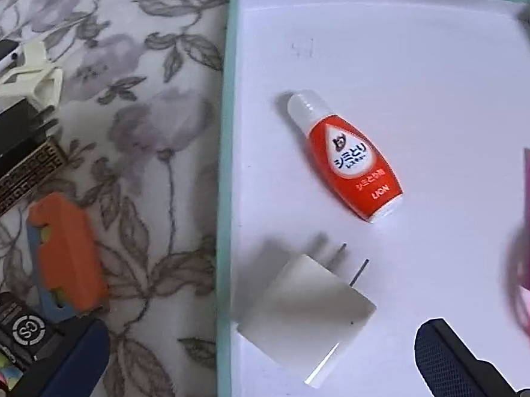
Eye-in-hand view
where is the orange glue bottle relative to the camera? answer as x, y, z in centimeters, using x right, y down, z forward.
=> [4.3, -1.9, 16.3]
